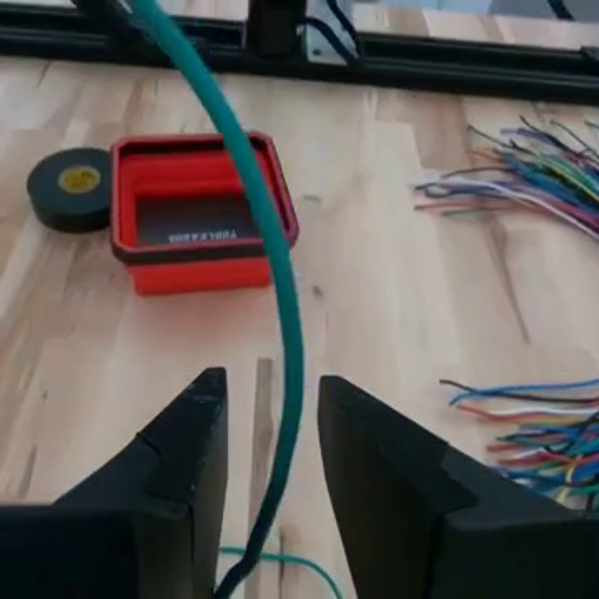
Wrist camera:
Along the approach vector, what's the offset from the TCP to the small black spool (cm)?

30.9 cm

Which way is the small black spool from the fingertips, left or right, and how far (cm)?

left: 12.7 cm

